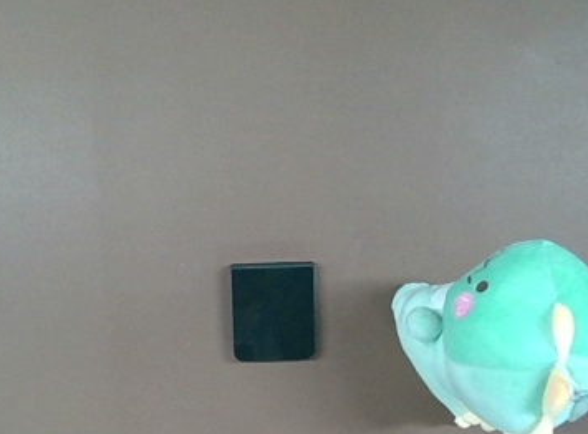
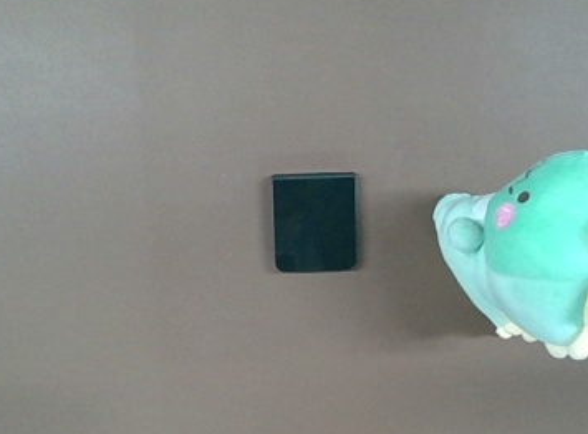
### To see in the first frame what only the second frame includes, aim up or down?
Down

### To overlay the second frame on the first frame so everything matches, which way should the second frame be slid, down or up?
Down

